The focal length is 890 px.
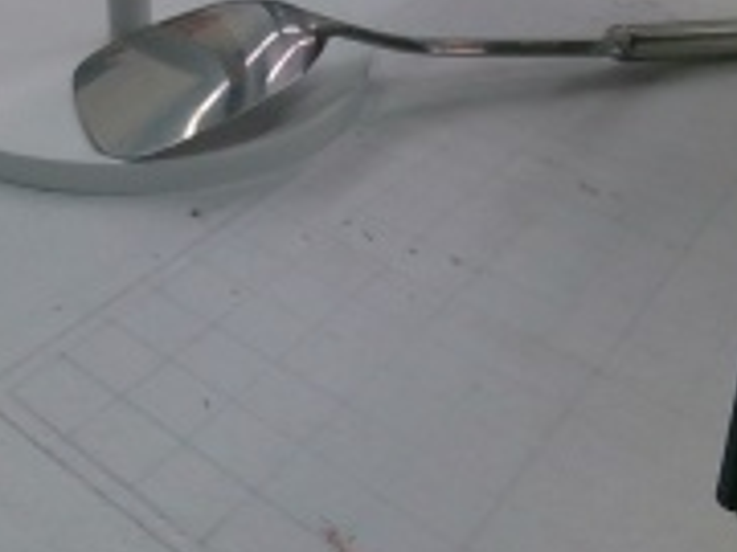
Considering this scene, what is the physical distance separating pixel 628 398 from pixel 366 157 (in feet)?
0.448

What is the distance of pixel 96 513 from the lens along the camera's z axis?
204mm

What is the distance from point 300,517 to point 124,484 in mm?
44

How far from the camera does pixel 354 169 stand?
0.339 metres

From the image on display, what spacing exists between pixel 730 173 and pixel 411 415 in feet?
0.633

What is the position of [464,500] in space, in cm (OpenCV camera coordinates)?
(2.2, 5.5, 22.6)

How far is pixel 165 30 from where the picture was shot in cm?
34.0

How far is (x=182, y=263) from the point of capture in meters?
0.282

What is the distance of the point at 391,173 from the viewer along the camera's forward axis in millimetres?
339

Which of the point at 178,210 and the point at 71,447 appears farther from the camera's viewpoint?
the point at 178,210

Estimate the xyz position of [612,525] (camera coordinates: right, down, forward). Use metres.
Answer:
(0.057, 0.060, 0.227)

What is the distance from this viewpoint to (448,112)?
1.252 ft

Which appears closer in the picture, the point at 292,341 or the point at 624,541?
the point at 624,541

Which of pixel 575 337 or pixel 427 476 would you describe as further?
pixel 575 337

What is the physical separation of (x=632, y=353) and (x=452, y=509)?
8.6cm

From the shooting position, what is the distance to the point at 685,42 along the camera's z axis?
433 mm

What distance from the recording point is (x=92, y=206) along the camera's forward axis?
0.299 meters

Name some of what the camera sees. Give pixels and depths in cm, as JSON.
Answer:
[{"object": "spoon", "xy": [202, 79], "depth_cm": 32.4}]
